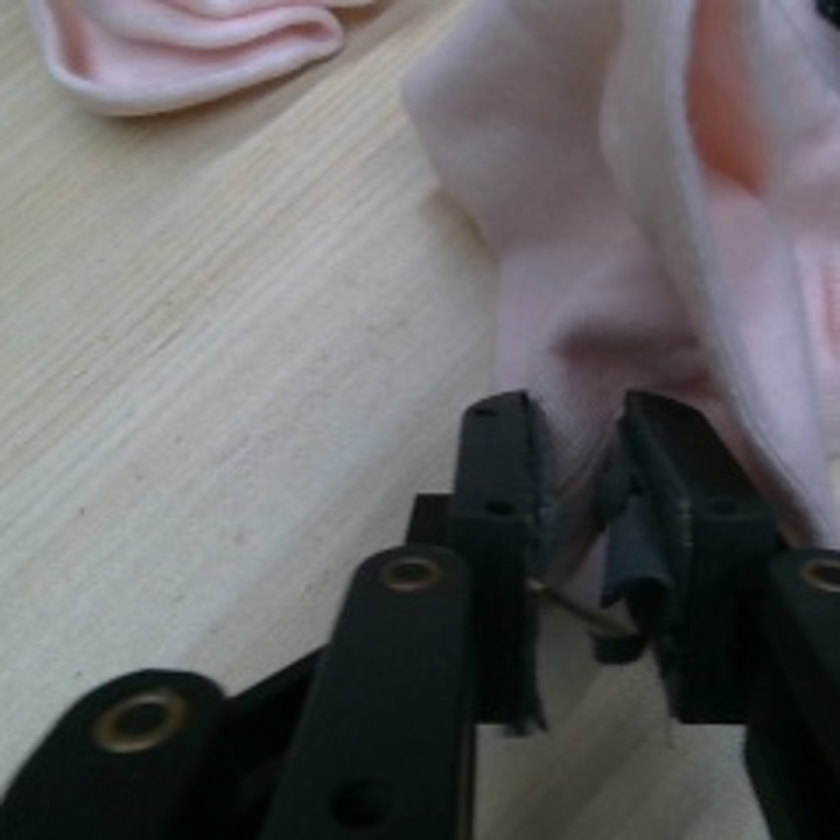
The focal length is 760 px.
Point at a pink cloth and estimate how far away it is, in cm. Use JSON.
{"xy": [148, 57], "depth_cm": 12.6}
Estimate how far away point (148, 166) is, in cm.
13.3
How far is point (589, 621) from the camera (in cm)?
10.1
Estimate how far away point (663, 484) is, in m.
0.079
